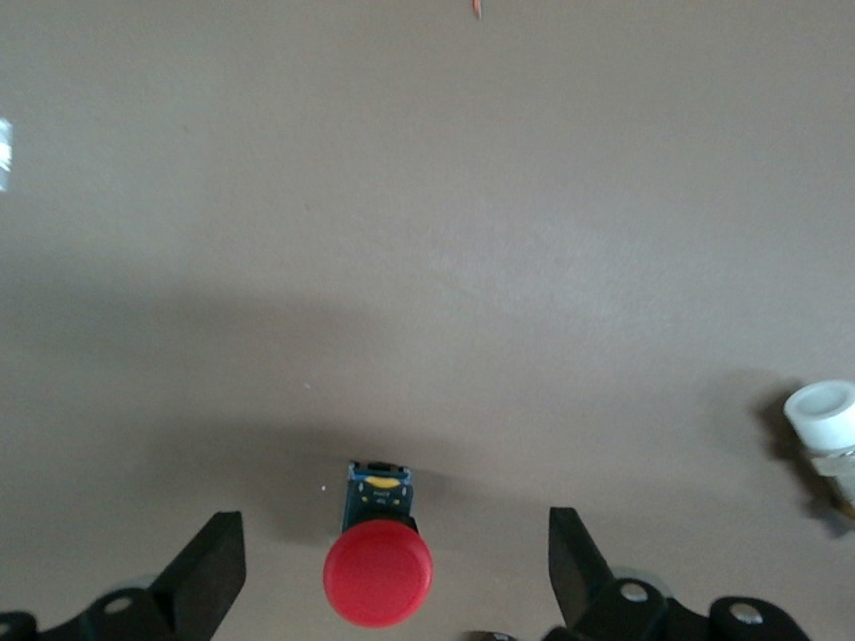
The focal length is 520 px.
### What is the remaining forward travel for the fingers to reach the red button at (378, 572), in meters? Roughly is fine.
0.01 meters

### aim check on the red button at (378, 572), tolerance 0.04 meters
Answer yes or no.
yes

